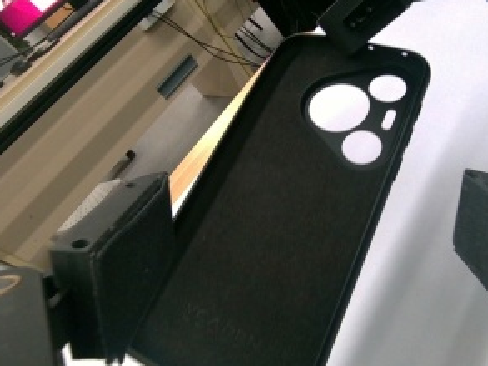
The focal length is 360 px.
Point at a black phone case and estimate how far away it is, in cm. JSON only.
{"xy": [275, 223], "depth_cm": 15.0}
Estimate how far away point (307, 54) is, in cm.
19.1
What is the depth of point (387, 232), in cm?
26.8
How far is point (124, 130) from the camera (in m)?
1.428
